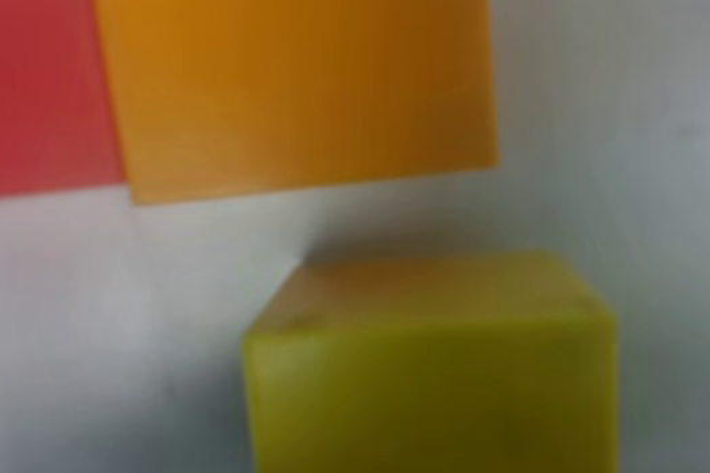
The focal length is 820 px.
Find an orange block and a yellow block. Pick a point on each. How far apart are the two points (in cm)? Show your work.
Orange block: at (299, 86), depth ≈ 8.9 cm
Yellow block: at (434, 445), depth ≈ 8.9 cm
Offset across the image ≈ 4.1 cm
Depth offset = 8.9 - 8.9 = 0.0 cm
Distance = sqrt(offset across the image^2 + depth offset^2) = sqrt(4.1^2 + 0.0^2) = 4.1 cm
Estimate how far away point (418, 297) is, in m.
0.101
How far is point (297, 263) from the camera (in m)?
0.133
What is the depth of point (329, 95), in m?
0.089
